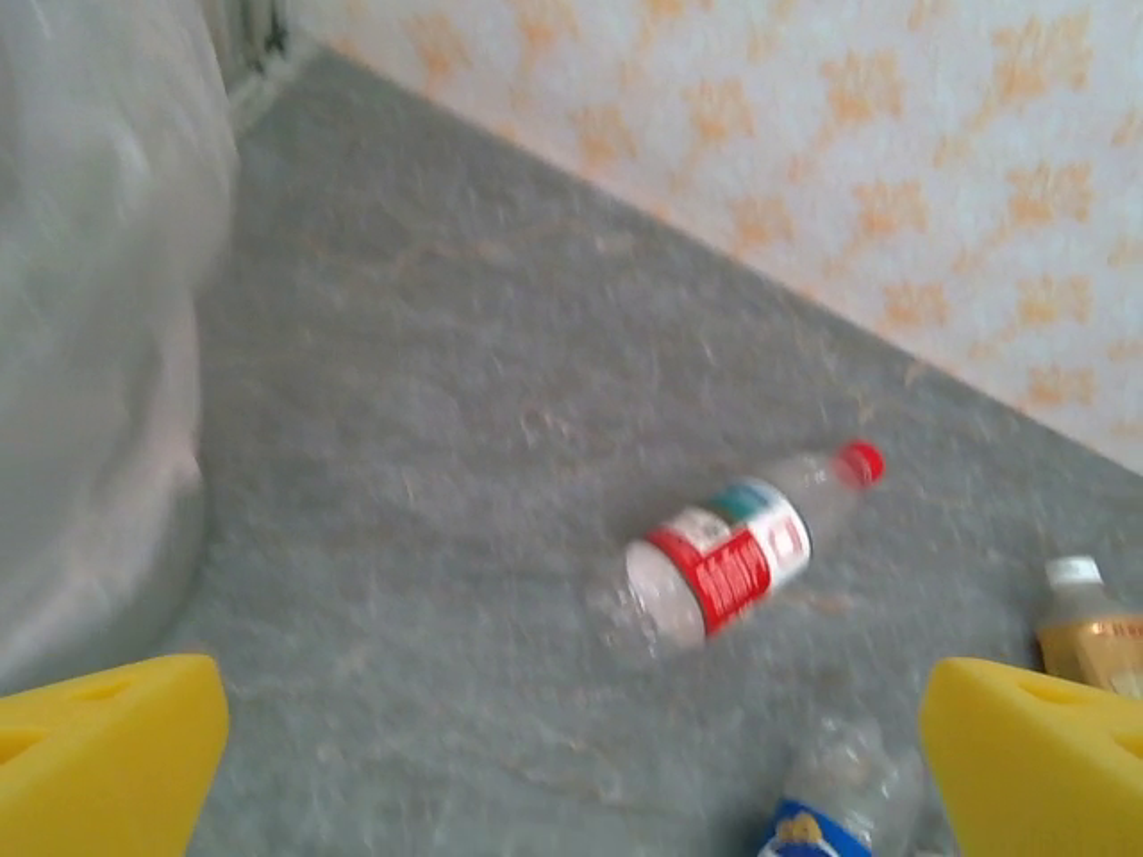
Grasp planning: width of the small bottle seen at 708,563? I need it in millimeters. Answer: 63
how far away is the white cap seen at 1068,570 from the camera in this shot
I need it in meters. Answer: 0.486
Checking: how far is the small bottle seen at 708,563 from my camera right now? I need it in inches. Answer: 15.1
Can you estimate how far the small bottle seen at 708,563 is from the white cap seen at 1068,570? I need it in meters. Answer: 0.293
